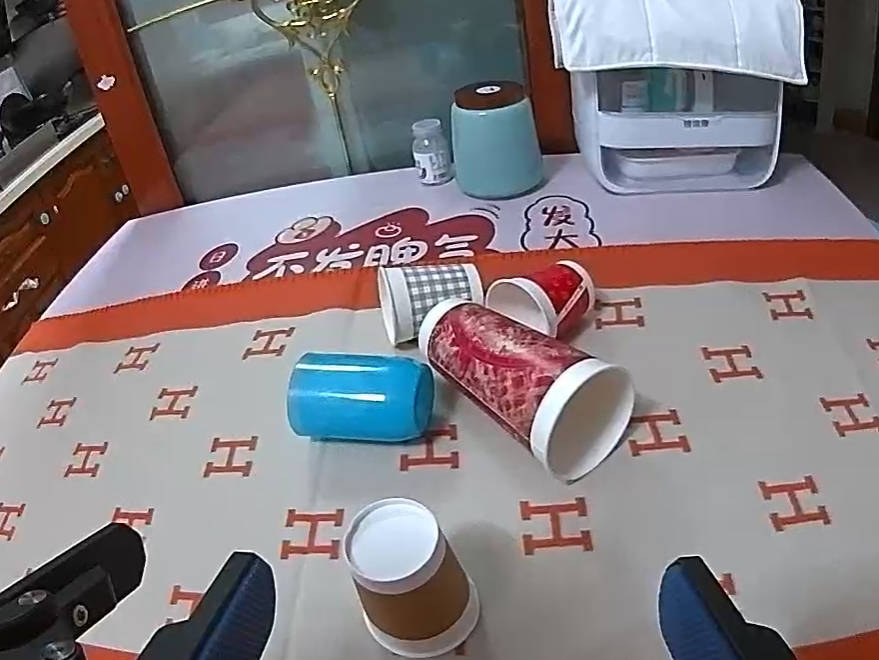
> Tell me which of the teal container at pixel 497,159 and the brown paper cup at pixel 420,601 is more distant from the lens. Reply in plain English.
The more distant is the teal container.
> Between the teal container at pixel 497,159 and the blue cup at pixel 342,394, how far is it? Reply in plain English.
Looks like 44.5 centimetres.
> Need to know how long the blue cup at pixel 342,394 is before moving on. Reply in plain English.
close to 11.9 centimetres
